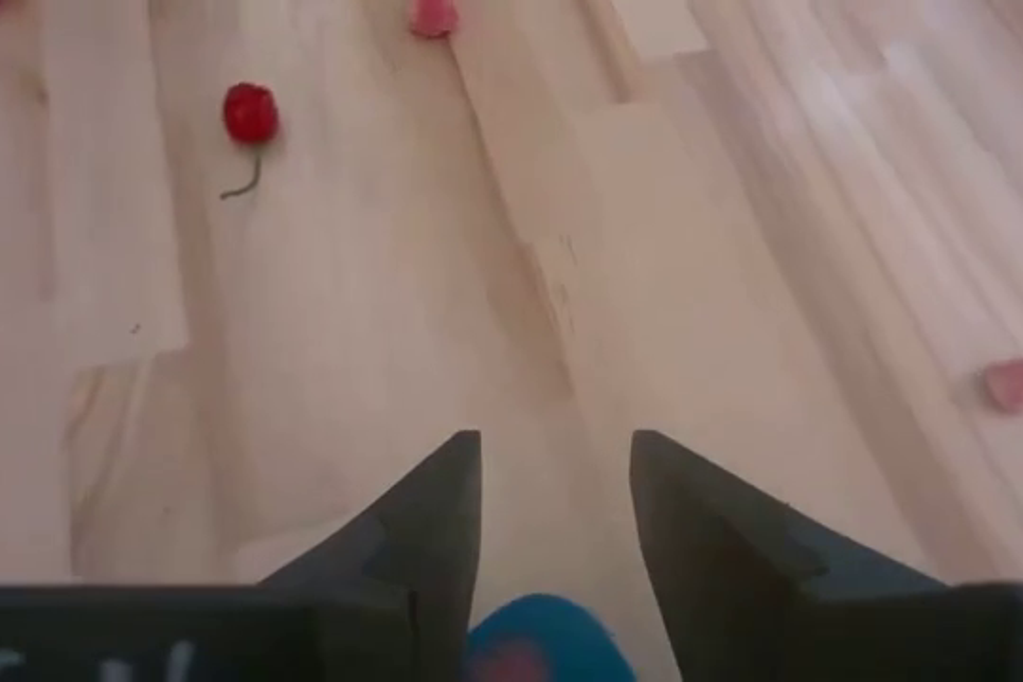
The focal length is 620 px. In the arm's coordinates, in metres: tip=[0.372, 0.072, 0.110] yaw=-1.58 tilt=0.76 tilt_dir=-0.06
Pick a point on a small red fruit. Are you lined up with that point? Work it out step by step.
Small red fruit: at (249, 110)
Spot straight below the gripper: (517, 527)
Gap right in the image ≈ -0.117 m
Gap up in the image ≈ 0.167 m
Image right, in the arm's axes = (cos(yaw), sin(yaw)) = (cos(-1.58), sin(-1.58)) = (-0.009, -1.000)
Image up, in the arm's axes = (-sin(yaw), cos(yaw)) = (1.000, -0.009)
Move = gap right · image right + gap up · image up = -0.117 · (-0.009, -1.000) + 0.167 · (1.000, -0.009) = (0.168, 0.115) m
Goal = tip + move = (0.372, 0.072) + (0.168, 0.115) = (0.540, 0.187) m
Length of the move = √(0.168² + 0.115²) = 0.204 m
Lined up (within 0.02 m)? 0.204 ≥ 0.02, so no
